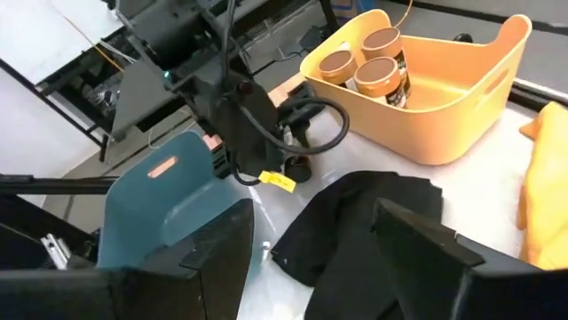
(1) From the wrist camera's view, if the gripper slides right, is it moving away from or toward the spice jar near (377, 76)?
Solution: toward
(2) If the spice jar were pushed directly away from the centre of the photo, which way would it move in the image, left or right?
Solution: right
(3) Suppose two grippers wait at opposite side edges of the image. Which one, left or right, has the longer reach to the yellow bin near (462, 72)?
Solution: left
